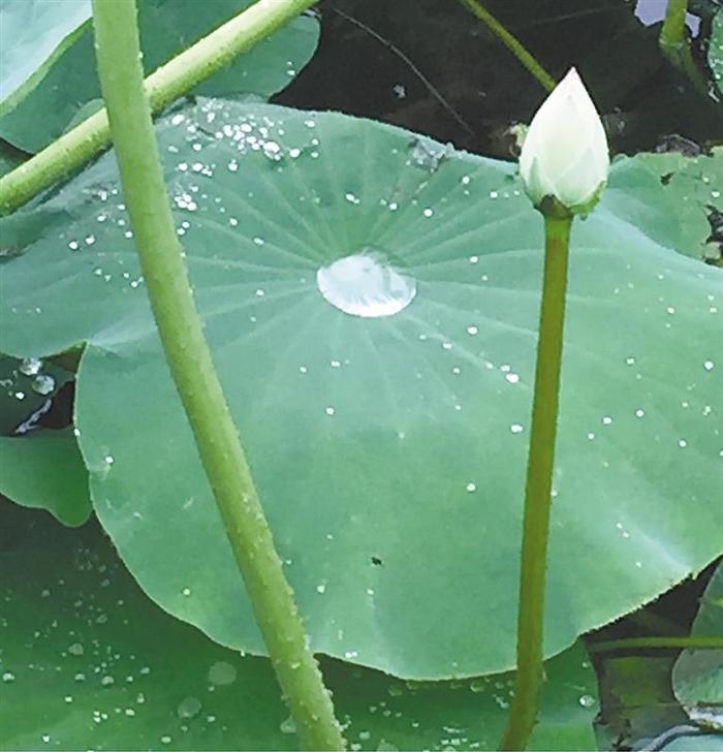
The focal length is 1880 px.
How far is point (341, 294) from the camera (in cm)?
114.3
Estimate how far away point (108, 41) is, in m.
0.782
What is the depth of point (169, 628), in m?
1.117
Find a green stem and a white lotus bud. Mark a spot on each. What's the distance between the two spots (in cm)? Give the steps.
Green stem: at (538, 486), depth ≈ 86.2 cm
White lotus bud: at (565, 150), depth ≈ 77.0 cm
Difference across the image ≈ 14.3 cm
Depth difference = 86.2 - 77.0 = 9.2 cm
Distance = sqrt(difference across the image^2 + depth difference^2) = sqrt(14.3^2 + 9.2^2) = 17.0 cm
